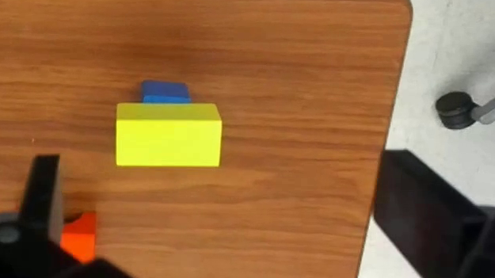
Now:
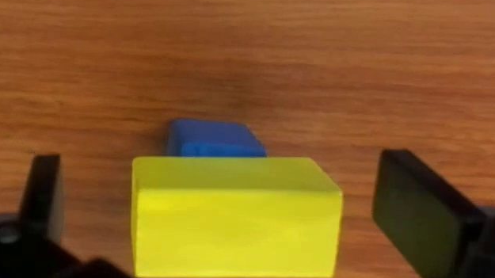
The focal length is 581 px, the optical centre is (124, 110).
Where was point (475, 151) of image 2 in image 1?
[324, 99]
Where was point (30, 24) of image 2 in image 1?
[59, 27]
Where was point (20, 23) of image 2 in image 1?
[54, 26]
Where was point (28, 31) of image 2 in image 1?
[58, 30]
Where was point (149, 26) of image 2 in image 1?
[128, 27]
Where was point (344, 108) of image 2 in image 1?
[244, 74]
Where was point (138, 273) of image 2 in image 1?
[115, 161]
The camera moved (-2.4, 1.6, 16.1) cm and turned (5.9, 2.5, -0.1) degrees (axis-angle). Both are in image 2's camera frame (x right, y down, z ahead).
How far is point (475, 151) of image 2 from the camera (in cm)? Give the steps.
In image 1: (324, 99)
Lens distortion: small
Without the rotation = (324, 99) rotated by (-5.9, -2.5, 0.1) degrees = (297, 159)
Shift in x = 297 - 475 = -178 px
Pixels from centre = 297 - 124 = 173 px
Depth = (focal length * move right - pixels from centre * move ahead) / shift = (581 * (-2.4) - 173 * 16.1) / (-178) = (-1394.4 - 2785.3) / (-178) = -4179.7 / (-178) = 23.5 cm
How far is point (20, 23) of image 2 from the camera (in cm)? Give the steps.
In image 1: (54, 26)
Lens distortion: small
Without the rotation = (54, 26) rotated by (-5.9, -2.5, 0.1) degrees = (29, 86)
Shift in y = 86 - 23 = 63 px
Pixels from centre = 86 - 110 = -24 px
Depth = (focal length * move down - pixels from centre * move ahead) / shift = (581 * 1.6 - (-24) * 16.1) / 63 = (929.6 - (-386.4)) / 63 = 1316 / 63 = 20.9 cm
